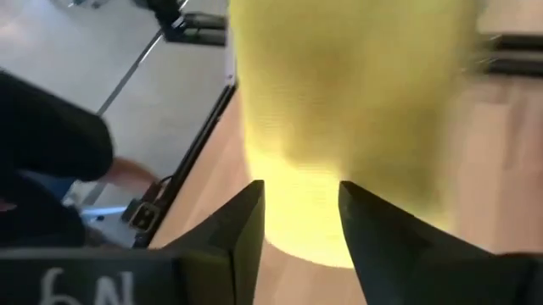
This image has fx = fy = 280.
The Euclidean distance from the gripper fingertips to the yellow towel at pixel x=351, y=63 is 56mm.
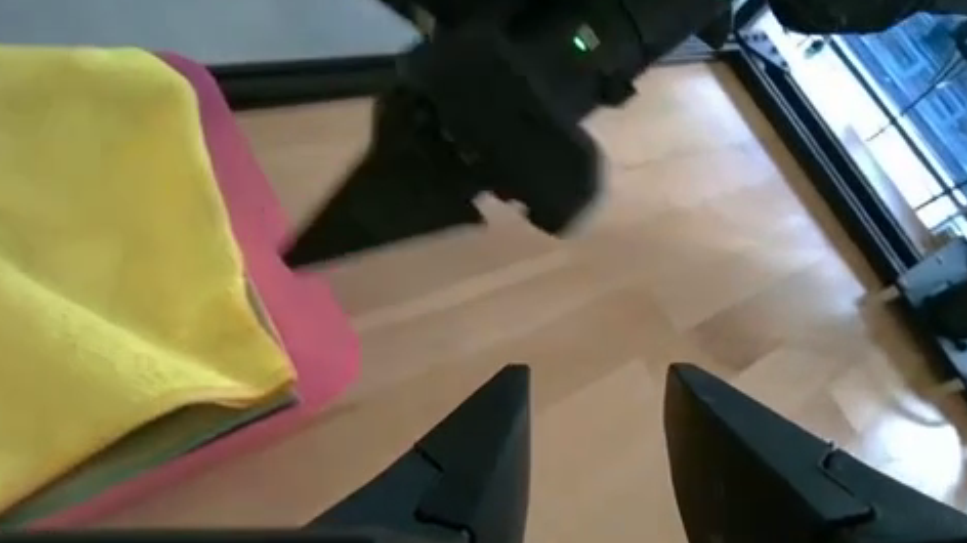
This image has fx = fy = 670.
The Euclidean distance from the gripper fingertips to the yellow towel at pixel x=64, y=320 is 228mm.
